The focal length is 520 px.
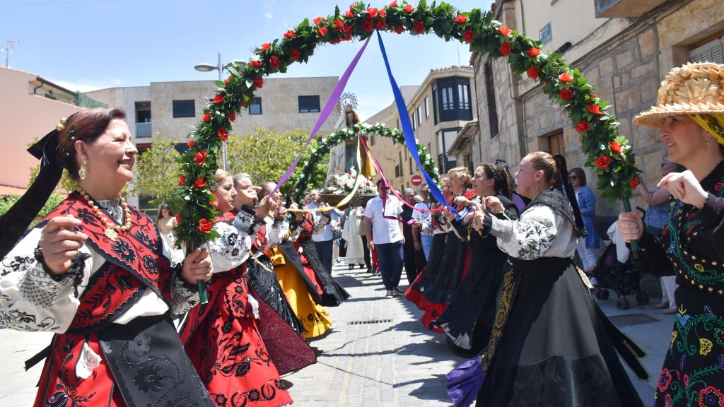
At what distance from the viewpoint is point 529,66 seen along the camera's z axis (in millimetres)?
3812

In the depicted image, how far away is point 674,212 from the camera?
7.65 ft

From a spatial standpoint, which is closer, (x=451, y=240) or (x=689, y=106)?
(x=689, y=106)

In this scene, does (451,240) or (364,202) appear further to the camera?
(364,202)

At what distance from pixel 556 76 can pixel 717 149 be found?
5.27 feet

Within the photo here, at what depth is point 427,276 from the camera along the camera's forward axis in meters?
6.68

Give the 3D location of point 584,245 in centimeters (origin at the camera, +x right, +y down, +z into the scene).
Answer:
(338, 64, 785)

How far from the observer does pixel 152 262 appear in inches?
94.1

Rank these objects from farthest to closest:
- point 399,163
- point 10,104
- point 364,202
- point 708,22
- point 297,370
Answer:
point 399,163 → point 10,104 → point 364,202 → point 708,22 → point 297,370

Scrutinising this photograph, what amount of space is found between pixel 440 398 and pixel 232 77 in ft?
9.67

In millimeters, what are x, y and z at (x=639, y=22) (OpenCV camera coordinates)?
(3862, -2514, 7176)

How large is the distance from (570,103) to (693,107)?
1452 mm

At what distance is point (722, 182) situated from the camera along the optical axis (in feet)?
6.84

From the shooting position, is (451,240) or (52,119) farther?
(52,119)

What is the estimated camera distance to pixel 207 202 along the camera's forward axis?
3045 millimetres

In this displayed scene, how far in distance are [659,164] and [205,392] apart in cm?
672

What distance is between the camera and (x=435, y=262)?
6977 mm

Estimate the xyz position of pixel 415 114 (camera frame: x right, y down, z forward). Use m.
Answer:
(3.96, -6.64, 38.25)

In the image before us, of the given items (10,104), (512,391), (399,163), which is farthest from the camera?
(399,163)

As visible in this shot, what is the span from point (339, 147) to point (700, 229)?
11.3m

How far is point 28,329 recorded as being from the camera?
197 cm

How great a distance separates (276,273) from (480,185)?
105 inches

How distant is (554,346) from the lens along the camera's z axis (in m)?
3.00
